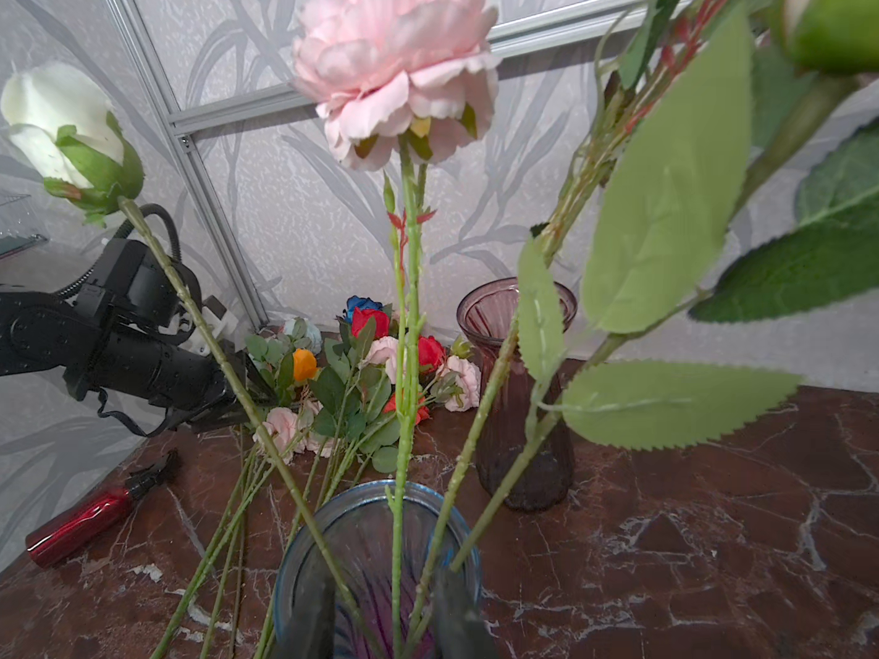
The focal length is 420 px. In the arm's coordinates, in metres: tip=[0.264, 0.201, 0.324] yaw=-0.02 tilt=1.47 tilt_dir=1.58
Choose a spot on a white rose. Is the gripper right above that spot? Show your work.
White rose: pixel (65, 118)
Where the gripper would land: below the picture
Gap right in the picture ≈ -0.114 m
Gap up in the picture ≈ 0.161 m
Picture right, in the arm's axes = (cos(yaw), sin(yaw)) = (cos(-0.02), sin(-0.02)) = (1.000, -0.020)
Picture up, in the arm's axes = (-sin(yaw), cos(yaw)) = (0.020, 1.000)
Move = gap right × picture right + gap up × picture up = -0.114 × (1.000, -0.020) + 0.161 × (0.020, 1.000) = (-0.111, 0.163) m
Goal = tip + move = (0.264, 0.201) + (-0.111, 0.163) = (0.153, 0.364) m
Length of the move = √((-0.111)² + 0.163²) = 0.197 m
Lined up (within 0.02 m)? 0.197 ≥ 0.02, so no
